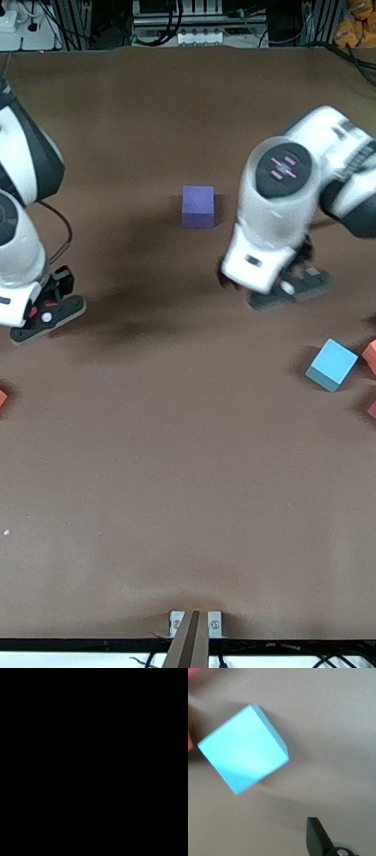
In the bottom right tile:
How far ahead of your fingertips is the light blue block @ <244, 749>, counting only the way the gripper faces? Roughly is fine. Reply in plain English.
Answer:
1 in along the approach axis.
how much do we translate the arm in the plane perpendicular to the gripper's axis to target the light blue block @ <244, 749>
Roughly is fine. Reply in plain English.
Answer:
0 in left and 2 in up should do it.
